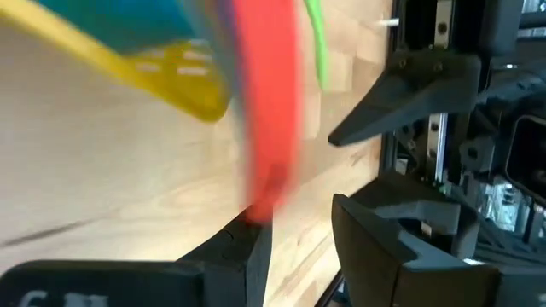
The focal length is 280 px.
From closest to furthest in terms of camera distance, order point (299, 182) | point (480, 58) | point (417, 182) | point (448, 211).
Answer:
1. point (480, 58)
2. point (448, 211)
3. point (417, 182)
4. point (299, 182)

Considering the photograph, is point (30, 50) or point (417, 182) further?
point (417, 182)

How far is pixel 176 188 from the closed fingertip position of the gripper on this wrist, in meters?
0.081

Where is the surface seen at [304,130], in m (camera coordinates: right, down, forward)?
(0.029, -0.027, 0.279)

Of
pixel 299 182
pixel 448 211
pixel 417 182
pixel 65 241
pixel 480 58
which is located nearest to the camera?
pixel 65 241

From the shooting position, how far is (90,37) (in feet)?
0.361

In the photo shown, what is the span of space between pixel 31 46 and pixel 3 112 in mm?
25

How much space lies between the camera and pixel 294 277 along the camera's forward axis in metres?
0.305

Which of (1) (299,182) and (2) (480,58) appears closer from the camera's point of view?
(2) (480,58)

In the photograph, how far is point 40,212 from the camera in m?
0.104

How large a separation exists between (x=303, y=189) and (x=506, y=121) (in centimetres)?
18.1

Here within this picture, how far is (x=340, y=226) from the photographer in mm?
92

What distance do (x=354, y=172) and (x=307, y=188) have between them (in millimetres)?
166

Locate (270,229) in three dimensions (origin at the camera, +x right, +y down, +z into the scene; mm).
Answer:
(-1, 24, 91)

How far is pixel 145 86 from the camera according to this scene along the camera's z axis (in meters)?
0.133

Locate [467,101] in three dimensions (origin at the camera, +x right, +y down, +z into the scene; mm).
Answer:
(102, -30, 145)

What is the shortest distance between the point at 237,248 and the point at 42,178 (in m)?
0.089

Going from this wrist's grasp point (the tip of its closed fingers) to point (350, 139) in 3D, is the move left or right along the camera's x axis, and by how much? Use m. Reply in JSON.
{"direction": "right", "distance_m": 0.030}

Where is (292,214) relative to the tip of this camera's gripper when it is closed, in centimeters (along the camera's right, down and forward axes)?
(0.7, 4.0, 17.2)

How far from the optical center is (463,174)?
0.591 feet

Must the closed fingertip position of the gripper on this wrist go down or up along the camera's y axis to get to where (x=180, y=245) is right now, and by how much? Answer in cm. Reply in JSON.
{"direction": "down", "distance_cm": 3.3}

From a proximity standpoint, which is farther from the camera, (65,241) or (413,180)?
(413,180)

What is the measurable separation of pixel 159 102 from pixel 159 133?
0.051ft

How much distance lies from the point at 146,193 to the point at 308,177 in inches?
7.51

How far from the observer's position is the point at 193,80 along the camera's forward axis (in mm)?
156

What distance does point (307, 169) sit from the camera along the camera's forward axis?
0.974ft

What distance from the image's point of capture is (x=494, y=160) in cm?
16.5
